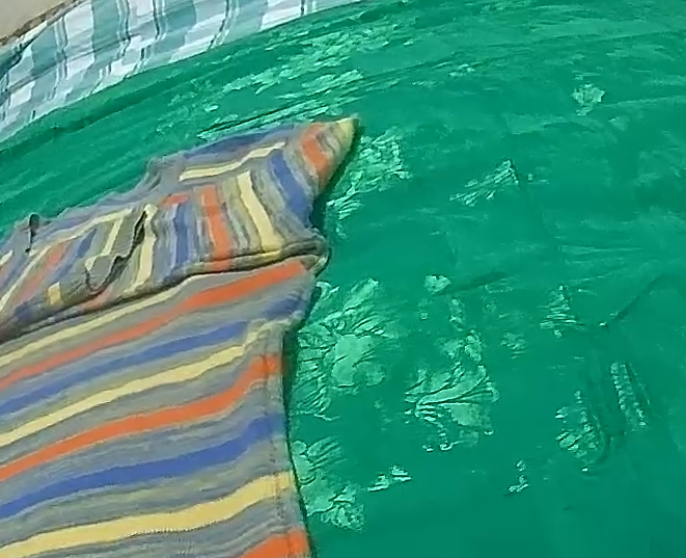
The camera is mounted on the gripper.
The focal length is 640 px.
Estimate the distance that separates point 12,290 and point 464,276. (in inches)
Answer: 13.3 in
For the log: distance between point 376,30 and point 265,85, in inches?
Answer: 6.7 in
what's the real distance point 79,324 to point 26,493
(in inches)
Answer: 5.2 in
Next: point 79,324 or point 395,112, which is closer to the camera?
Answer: point 79,324
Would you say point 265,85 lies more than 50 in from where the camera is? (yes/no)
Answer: no
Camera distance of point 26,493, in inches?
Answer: 10.1 in
